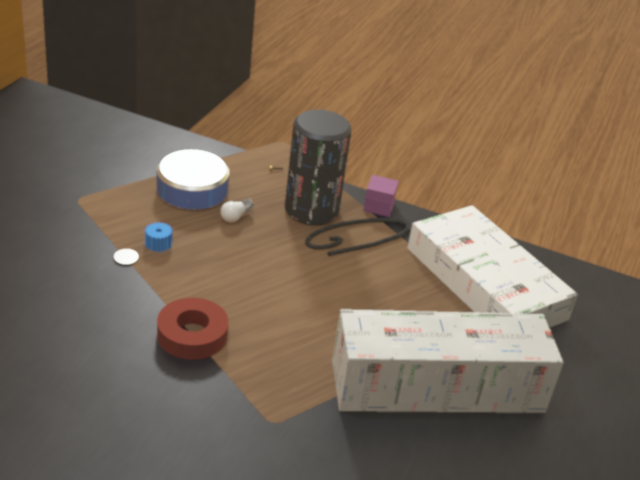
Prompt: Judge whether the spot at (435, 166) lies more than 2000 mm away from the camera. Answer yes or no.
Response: Yes.

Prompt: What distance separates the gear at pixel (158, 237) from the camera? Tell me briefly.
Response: The gear at pixel (158, 237) has a depth from the camera of 1047 mm.

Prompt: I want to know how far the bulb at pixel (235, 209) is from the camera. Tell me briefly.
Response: The range from the camera to the bulb at pixel (235, 209) is 1102 mm.

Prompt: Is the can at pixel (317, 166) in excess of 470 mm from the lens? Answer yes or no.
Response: Yes.

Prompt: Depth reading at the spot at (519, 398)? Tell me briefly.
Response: The range from the camera to the spot at (519, 398) is 909 mm.

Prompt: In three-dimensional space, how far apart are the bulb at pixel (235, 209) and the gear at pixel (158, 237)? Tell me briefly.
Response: From the bulb at pixel (235, 209) to the gear at pixel (158, 237) it is 102 mm.

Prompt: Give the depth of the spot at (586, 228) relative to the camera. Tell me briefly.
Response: The spot at (586, 228) is at a depth of 2662 mm.

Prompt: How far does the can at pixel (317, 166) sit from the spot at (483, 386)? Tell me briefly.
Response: The straight-line distance between the spot at (483, 386) and the can at pixel (317, 166) is 324 mm.

